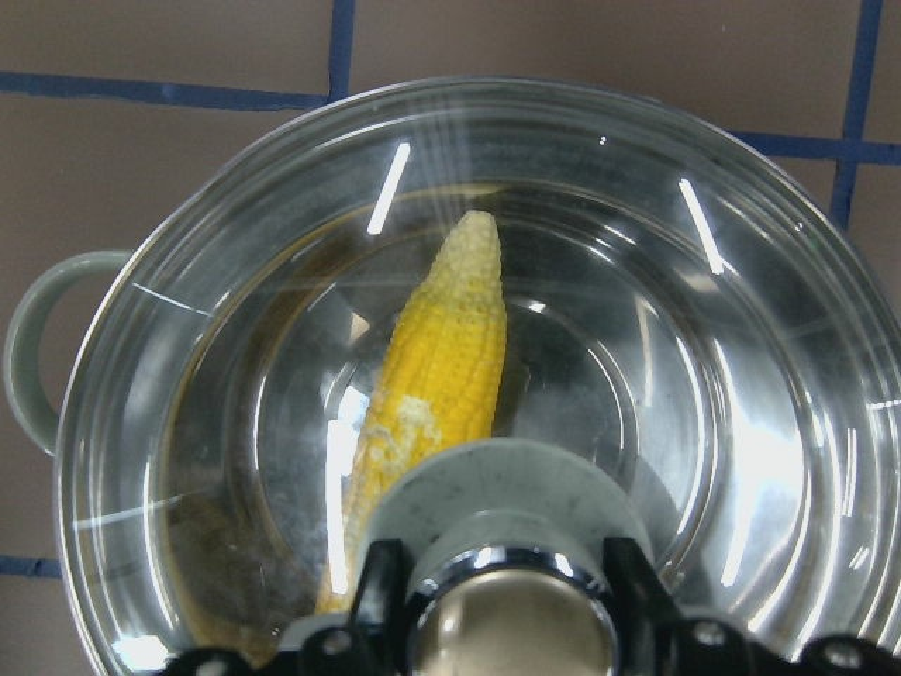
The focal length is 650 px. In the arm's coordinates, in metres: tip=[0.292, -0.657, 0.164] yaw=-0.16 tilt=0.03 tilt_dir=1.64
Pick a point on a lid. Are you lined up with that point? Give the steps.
Lid: at (706, 344)
Going straight down, the gripper lands at: (503, 578)
Error right in the image ≈ 0.081 m
Error up in the image ≈ 0.050 m
Image right, in the arm's axes = (cos(yaw), sin(yaw)) = (cos(-0.16), sin(-0.16)) = (0.987, -0.159)
Image up, in the arm's axes = (-sin(yaw), cos(yaw)) = (0.159, 0.987)
Move = error right · image right + error up · image up = 0.081 · (0.987, -0.159) + 0.050 · (0.159, 0.987) = (0.088, 0.036) m
Goal = tip + move = (0.292, -0.657) + (0.088, 0.036) = (0.380, -0.621) m
Length of the move = √(0.088² + 0.036²) = 0.095 m
Lined up (within 0.02 m)? 0.095 ≥ 0.02, so no
